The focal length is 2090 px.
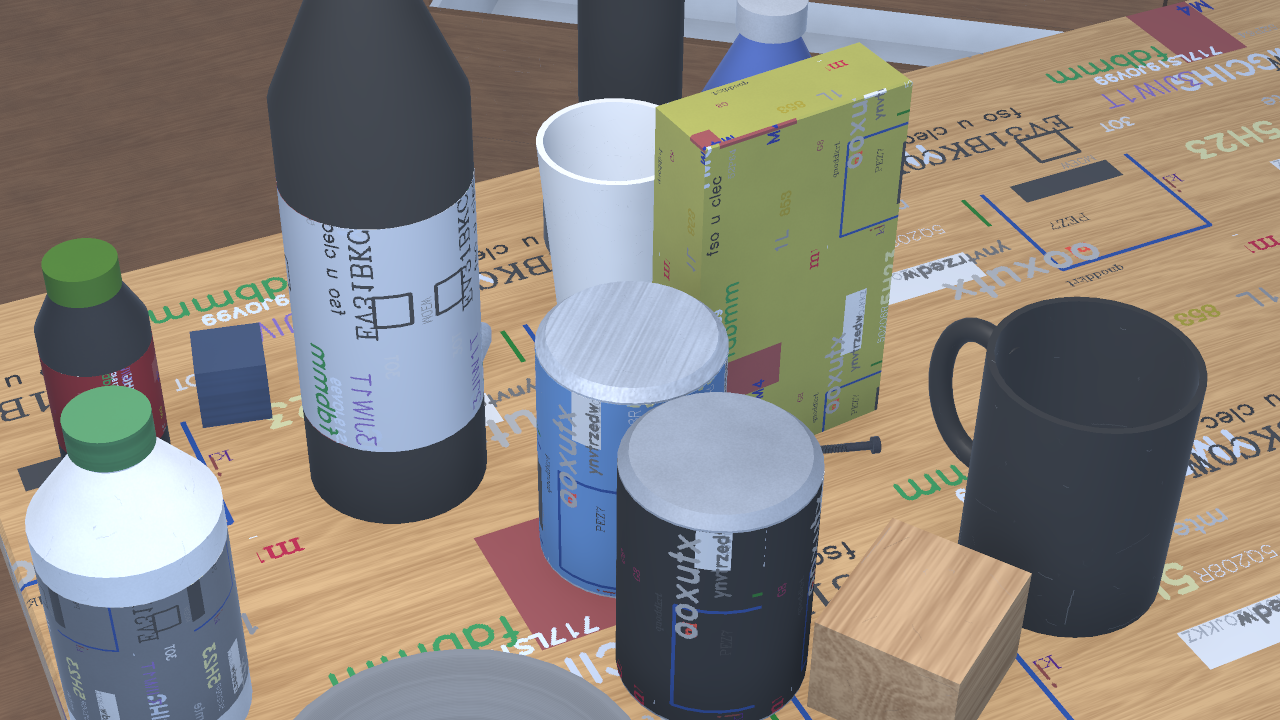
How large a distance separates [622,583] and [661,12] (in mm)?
287

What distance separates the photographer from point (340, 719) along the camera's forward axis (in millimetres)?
766

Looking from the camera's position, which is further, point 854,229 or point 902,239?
point 902,239

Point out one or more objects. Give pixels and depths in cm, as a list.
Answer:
- block [230, 375]: 90.2 cm
- bottle [137, 571]: 70.5 cm

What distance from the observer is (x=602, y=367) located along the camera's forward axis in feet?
2.552

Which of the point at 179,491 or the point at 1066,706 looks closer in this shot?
the point at 179,491

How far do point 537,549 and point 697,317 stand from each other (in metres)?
0.128

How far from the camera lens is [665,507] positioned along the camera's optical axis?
721 mm

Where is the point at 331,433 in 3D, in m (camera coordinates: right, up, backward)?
(-0.125, -0.030, -0.848)

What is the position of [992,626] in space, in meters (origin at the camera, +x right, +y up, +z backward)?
(0.129, -0.098, -0.765)

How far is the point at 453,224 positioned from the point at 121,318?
15.1cm

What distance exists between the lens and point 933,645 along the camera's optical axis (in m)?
0.757

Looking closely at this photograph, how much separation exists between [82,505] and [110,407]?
0.112ft

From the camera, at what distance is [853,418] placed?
36.40 inches

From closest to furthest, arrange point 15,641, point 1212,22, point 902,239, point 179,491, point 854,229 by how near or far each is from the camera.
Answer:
point 179,491, point 854,229, point 902,239, point 1212,22, point 15,641

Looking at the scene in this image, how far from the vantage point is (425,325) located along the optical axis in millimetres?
811

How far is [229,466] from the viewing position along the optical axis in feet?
2.942

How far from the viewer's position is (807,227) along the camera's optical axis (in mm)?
838
